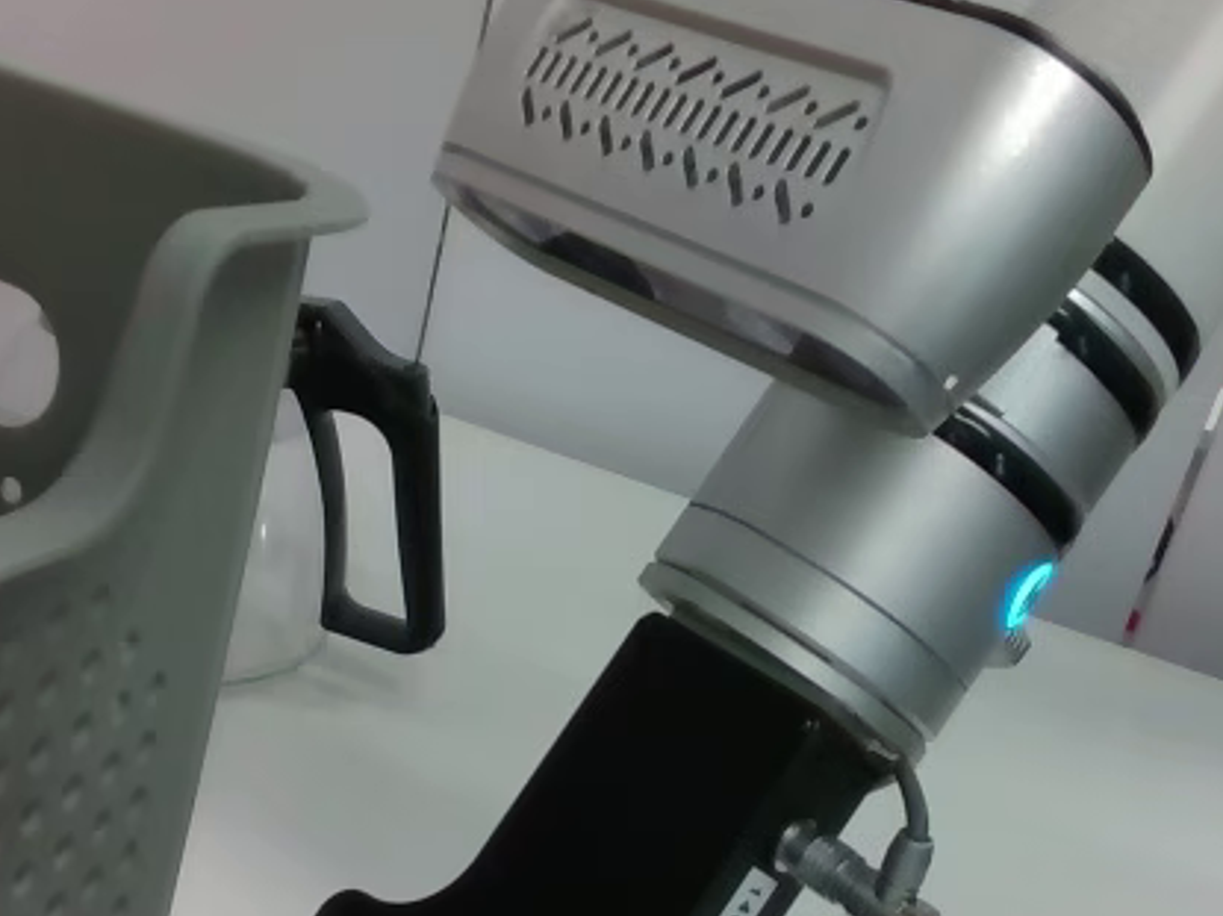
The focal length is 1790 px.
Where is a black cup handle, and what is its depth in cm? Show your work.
Location: (343, 372)
Opposite edges: (351, 313), (398, 651)
Span in the image = sqrt((398 - 351)^2 + (651 - 313)^2) = 341 px
True span: about 10.8 cm
Distance = focal length * true span / span in the image = 1790 * 10.8 / 341 = 56.7 cm
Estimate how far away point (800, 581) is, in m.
0.268
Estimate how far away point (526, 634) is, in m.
0.674
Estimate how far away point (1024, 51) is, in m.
0.231
